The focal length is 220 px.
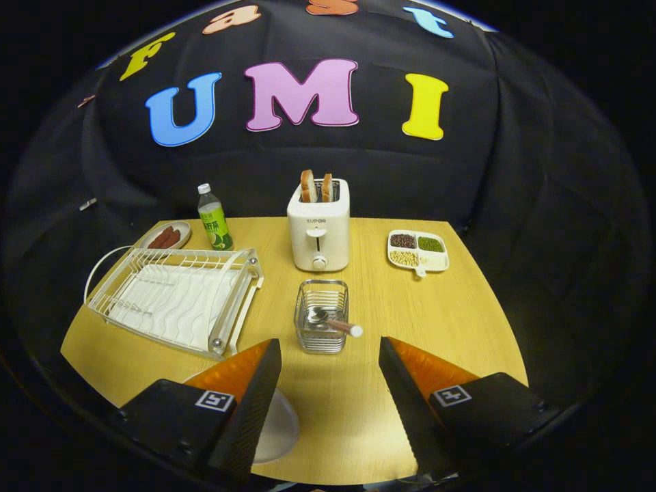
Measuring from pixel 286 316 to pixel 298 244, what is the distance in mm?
159

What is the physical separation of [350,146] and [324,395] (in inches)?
27.76

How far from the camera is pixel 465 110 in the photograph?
0.52 meters

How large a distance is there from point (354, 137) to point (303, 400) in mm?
734

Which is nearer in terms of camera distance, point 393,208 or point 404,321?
point 404,321

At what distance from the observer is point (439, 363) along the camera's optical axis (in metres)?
0.09

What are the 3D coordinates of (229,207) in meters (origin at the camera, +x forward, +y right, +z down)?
(0.738, -0.350, -0.161)

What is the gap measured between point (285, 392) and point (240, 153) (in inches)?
28.05

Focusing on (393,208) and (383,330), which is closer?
(383,330)

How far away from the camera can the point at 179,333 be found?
0.32m

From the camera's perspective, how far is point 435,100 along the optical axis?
50.7 cm

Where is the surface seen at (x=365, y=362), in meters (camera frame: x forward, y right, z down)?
(0.297, 0.057, 0.204)

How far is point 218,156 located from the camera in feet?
2.00

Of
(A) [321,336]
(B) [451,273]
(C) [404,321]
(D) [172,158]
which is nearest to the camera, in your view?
(A) [321,336]

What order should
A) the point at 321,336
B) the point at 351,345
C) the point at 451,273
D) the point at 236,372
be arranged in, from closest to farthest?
the point at 236,372
the point at 321,336
the point at 351,345
the point at 451,273

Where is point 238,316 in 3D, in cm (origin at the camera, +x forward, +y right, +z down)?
(36.7, -16.5, 14.7)

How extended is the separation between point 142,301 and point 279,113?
0.68m

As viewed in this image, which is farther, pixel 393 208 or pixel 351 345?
pixel 393 208

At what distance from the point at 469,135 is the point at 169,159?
1.06 meters

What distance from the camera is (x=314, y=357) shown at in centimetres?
30.8

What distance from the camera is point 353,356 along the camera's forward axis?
30.8cm

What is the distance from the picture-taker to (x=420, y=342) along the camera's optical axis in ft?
1.05

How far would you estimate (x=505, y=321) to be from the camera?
0.32 metres
